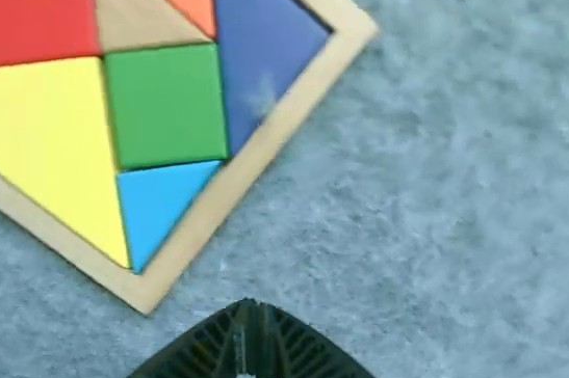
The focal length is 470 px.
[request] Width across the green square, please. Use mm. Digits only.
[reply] 36
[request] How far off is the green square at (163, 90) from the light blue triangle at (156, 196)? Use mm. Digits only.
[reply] 34
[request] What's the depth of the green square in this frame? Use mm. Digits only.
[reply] 147
